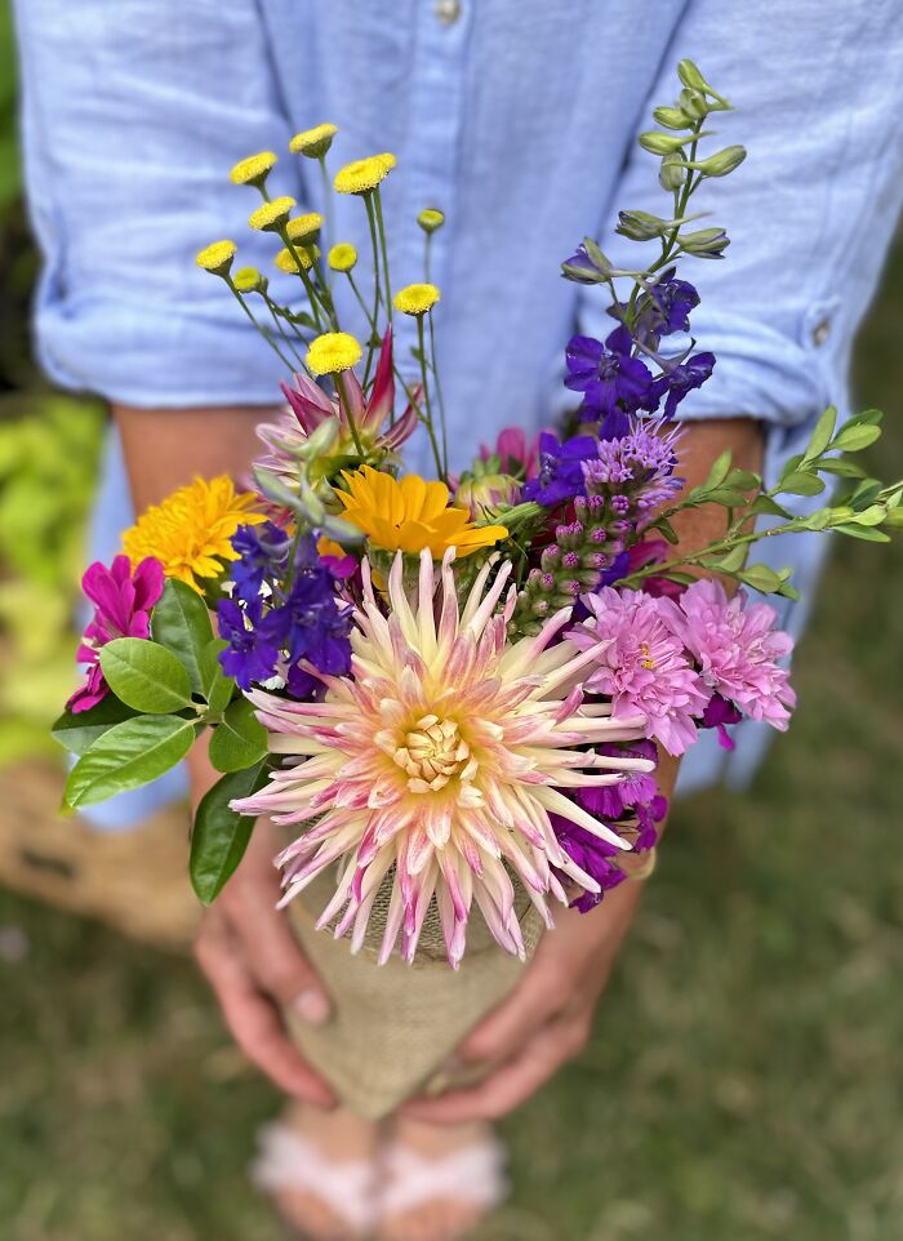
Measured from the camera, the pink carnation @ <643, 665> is 57 cm away.
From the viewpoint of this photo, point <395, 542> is 57 cm away.
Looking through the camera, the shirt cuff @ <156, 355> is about 76 cm away.
